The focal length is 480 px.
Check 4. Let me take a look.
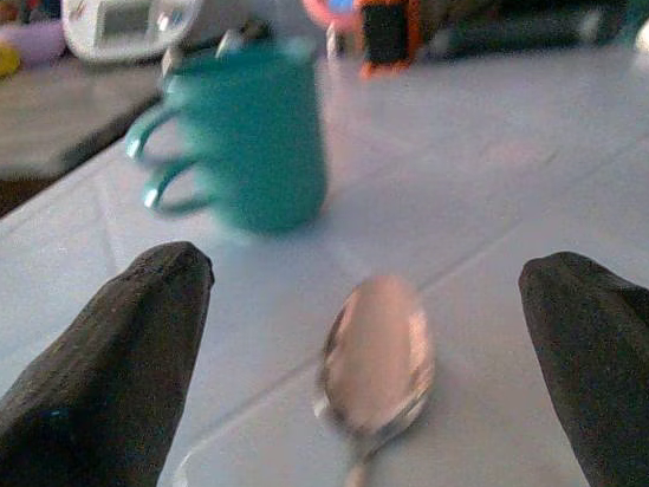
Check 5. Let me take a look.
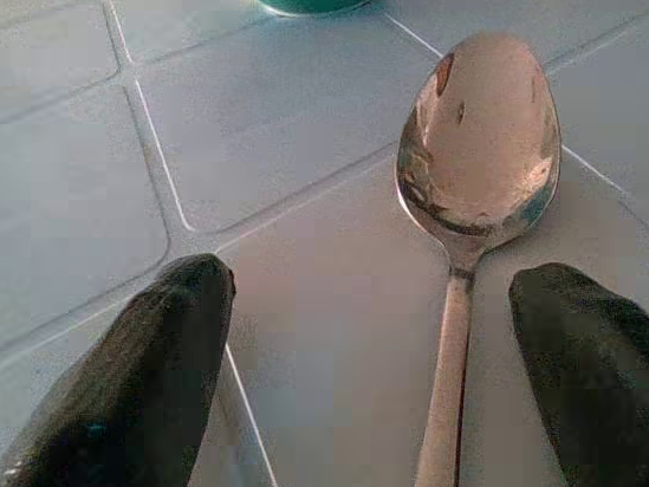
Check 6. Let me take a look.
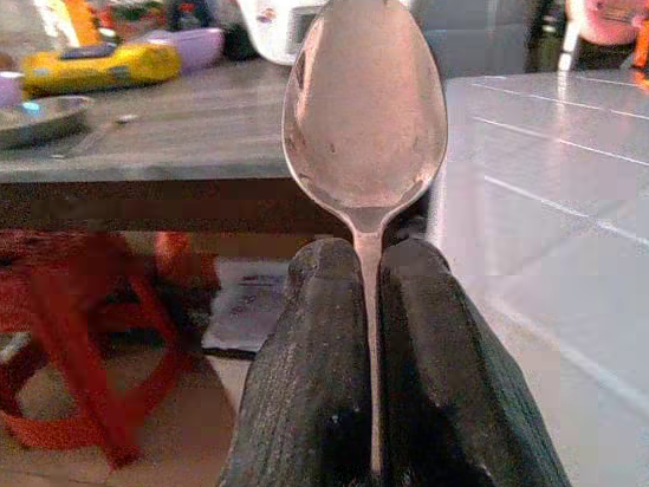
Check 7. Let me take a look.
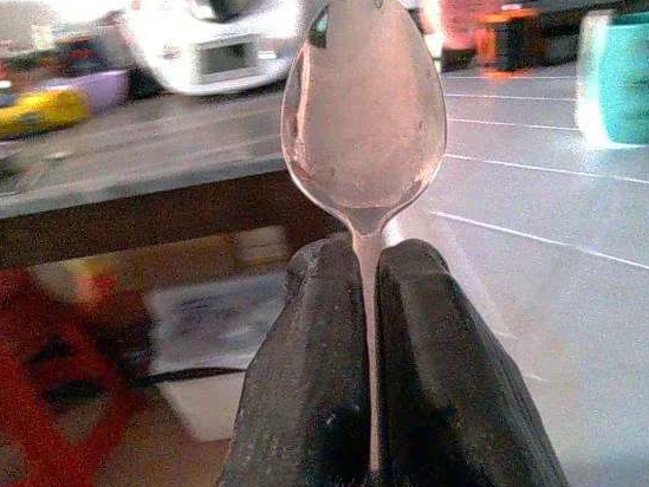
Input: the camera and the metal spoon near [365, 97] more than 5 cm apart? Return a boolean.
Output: True
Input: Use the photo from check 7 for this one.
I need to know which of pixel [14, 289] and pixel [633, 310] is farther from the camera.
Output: pixel [14, 289]
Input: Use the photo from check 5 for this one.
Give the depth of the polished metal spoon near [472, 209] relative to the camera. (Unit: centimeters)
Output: Depth: 11.5 cm.
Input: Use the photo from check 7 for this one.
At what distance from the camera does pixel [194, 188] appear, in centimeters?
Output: It's roughly 52.9 cm from the lens.
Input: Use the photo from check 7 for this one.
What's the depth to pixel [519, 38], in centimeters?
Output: Approximately 66.5 cm.
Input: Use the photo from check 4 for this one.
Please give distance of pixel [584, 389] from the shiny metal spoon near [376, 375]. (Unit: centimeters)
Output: Around 9.6 cm, point to point.
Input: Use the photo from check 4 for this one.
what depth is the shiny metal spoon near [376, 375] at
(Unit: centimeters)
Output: Roughly 16.7 cm.
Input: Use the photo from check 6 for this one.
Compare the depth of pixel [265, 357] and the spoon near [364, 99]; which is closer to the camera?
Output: It's pixel [265, 357].
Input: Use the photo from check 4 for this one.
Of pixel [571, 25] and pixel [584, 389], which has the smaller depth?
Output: Going with pixel [584, 389].
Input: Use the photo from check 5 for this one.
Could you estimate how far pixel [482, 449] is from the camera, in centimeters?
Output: That's 8.8 cm.
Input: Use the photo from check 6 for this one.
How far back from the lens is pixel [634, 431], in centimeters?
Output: Pixel [634, 431] sits about 15.4 cm away.
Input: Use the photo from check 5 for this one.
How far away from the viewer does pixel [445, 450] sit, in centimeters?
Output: The depth is 8.8 cm.
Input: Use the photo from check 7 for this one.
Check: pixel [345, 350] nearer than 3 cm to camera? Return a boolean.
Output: False
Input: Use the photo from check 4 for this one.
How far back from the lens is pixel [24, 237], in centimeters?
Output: Roughly 32.7 cm from the viewpoint.
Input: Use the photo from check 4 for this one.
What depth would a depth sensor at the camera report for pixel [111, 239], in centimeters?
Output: Maybe 30.4 cm.
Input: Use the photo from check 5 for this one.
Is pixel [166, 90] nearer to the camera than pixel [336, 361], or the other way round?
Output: pixel [336, 361]
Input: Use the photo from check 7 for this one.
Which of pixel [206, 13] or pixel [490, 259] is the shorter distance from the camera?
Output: Pixel [490, 259] is closer to the camera.
